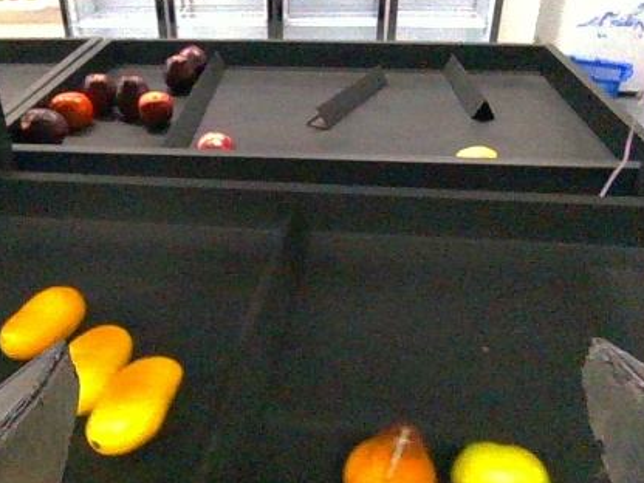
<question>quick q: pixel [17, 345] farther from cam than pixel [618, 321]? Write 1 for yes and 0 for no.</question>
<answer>0</answer>
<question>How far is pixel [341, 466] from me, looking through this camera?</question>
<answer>60.8 cm</answer>
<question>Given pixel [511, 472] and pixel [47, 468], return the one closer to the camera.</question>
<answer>pixel [47, 468]</answer>
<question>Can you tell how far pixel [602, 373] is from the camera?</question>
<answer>9.9 cm</answer>
